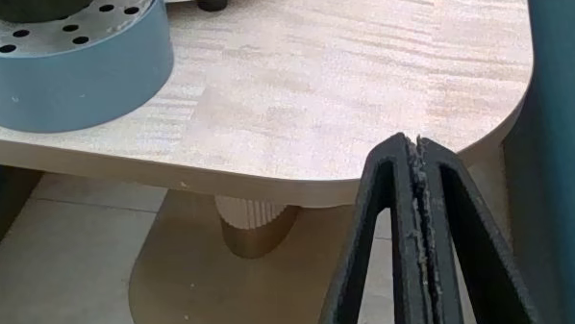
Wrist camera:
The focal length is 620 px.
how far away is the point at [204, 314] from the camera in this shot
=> About 1073 millimetres.
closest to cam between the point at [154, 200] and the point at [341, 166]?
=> The point at [341, 166].
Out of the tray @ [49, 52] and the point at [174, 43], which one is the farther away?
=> The point at [174, 43].
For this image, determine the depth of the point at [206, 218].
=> About 1224 millimetres.
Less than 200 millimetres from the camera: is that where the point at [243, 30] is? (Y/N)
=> N.
